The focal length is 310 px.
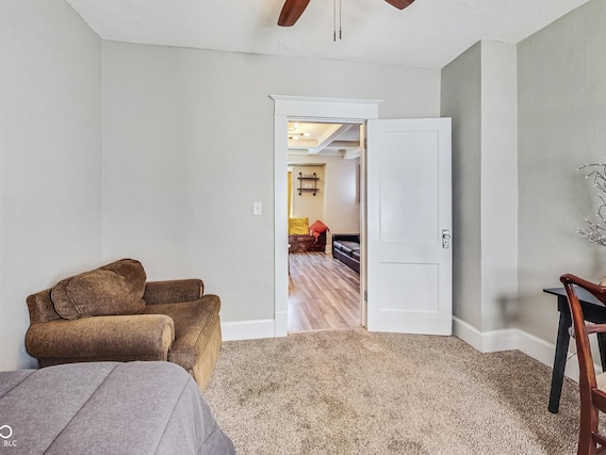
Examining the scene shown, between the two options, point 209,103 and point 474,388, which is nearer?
point 474,388

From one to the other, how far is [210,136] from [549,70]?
8.83 feet

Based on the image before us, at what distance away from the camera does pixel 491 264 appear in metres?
2.56

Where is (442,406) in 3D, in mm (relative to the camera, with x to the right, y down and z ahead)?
(815, 1043, 1809)

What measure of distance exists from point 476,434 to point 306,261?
5557 millimetres

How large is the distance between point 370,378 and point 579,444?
1.10m

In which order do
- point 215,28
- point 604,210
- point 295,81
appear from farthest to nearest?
point 295,81, point 215,28, point 604,210

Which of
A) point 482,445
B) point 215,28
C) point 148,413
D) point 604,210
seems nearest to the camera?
point 148,413

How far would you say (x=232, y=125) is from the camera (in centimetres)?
278

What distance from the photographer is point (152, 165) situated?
2670 millimetres

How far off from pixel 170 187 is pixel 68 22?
1258 millimetres

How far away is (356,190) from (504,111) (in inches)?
232

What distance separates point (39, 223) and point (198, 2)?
172 centimetres

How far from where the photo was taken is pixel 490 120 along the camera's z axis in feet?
8.32

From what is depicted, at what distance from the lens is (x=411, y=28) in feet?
7.81

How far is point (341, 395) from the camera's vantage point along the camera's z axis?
192 centimetres

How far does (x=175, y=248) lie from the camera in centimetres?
272

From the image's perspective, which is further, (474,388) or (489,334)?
(489,334)

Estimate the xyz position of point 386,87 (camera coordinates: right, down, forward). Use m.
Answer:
(0.80, -1.34, 2.99)

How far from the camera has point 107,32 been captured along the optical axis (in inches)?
97.6

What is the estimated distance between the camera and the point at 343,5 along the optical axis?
2.14m

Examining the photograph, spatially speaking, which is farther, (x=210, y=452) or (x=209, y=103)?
(x=209, y=103)

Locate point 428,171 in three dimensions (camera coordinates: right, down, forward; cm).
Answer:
(116, -52, 285)
